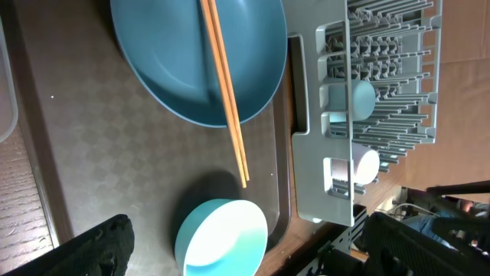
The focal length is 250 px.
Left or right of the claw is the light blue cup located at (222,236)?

Left

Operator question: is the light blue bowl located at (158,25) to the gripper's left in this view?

Yes

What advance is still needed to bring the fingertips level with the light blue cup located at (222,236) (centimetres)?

About 17.0cm

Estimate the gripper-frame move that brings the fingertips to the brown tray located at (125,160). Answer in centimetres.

11.9cm left; 5.4cm down; 13.7cm forward

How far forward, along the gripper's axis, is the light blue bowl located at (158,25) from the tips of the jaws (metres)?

About 0.205m

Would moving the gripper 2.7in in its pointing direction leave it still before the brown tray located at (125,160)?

Yes

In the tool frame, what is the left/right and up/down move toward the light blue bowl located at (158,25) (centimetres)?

8.9cm left; 6.4cm up

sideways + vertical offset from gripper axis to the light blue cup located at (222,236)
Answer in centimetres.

3.2cm left; 19.2cm down

